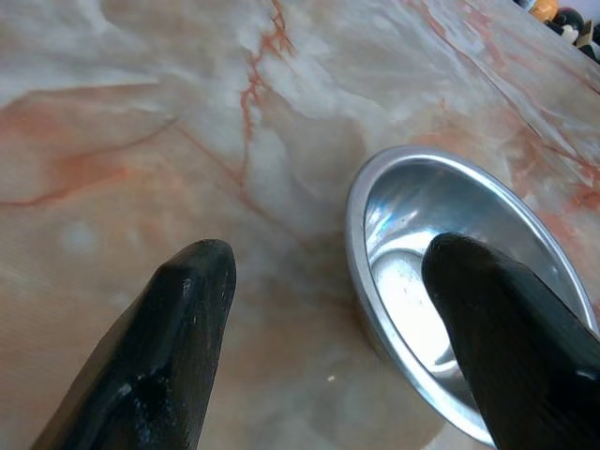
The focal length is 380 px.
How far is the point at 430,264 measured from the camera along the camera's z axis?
0.102 m

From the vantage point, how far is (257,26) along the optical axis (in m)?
0.248

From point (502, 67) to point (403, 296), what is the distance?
1.189ft

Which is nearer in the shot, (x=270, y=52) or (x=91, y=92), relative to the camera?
(x=91, y=92)

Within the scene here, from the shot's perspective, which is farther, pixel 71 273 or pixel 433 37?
pixel 433 37

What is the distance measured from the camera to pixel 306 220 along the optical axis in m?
0.177

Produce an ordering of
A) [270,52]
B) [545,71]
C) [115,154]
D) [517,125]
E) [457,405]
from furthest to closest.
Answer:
[545,71]
[517,125]
[270,52]
[115,154]
[457,405]

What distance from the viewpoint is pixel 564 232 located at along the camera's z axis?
0.915 ft

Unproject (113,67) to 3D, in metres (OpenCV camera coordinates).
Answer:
(-0.089, -0.076, 0.179)

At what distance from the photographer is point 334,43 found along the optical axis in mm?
280

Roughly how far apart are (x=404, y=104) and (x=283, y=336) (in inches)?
7.97

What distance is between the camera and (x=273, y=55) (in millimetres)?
238

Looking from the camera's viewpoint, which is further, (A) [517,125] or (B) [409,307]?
(A) [517,125]

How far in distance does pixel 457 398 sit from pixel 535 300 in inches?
2.19

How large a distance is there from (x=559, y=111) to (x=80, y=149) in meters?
0.471

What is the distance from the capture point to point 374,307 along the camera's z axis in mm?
118

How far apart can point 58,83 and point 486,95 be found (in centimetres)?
34.0

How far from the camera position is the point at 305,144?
0.675 ft

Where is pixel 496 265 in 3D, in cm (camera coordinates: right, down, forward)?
(3.9, 0.7, 7.6)

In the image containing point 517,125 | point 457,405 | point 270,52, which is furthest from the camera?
point 517,125

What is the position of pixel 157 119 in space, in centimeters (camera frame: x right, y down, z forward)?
(-6.6, -5.0, 17.4)

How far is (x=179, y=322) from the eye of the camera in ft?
0.208

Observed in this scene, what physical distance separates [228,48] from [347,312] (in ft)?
0.546
